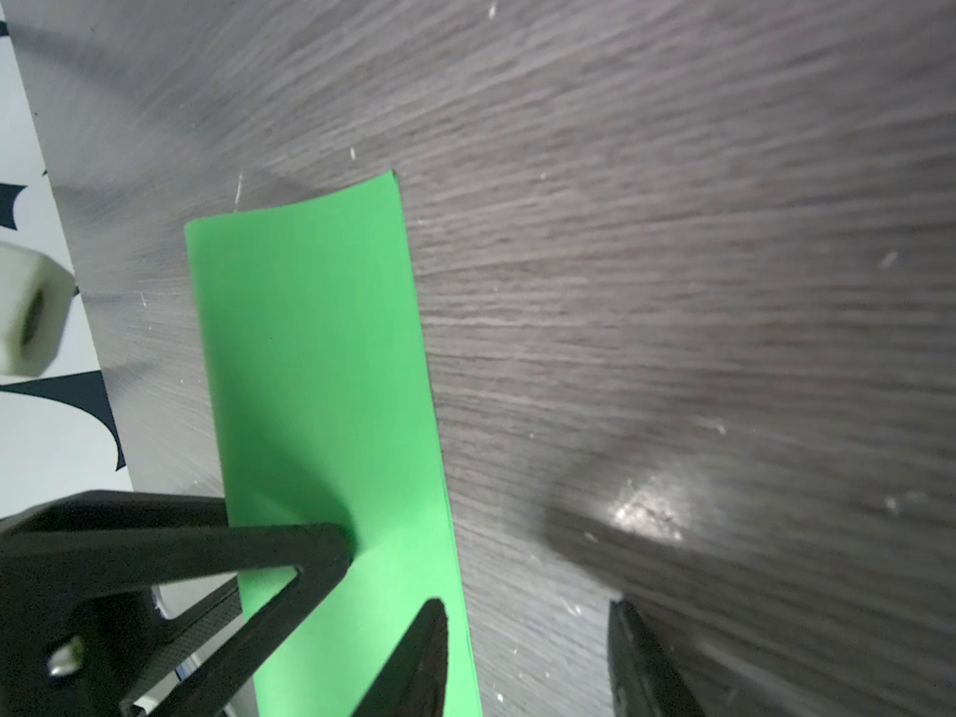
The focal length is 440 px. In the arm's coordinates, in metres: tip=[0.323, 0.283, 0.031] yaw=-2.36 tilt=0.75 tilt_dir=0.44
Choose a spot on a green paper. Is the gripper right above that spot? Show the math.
Green paper: pixel (303, 277)
Spot straight below the gripper: (561, 586)
Error right in the image ≈ -0.087 m
Error up in the image ≈ 0.065 m
Image right, in the arm's axes = (cos(yaw), sin(yaw)) = (cos(-2.36), sin(-2.36)) = (-0.710, -0.704)
Image up, in the arm's axes = (-sin(yaw), cos(yaw)) = (0.704, -0.710)
Move = error right × image right + error up × image up = -0.087 × (-0.710, -0.704) + 0.065 × (0.704, -0.710) = (0.108, 0.015) m
Target = tip + move = (0.323, 0.283) + (0.108, 0.015) = (0.431, 0.298) m
Length of the move = √(0.108² + 0.015²) = 0.109 m
Lined up (within 0.02 m)? 0.109 ≥ 0.02, so no
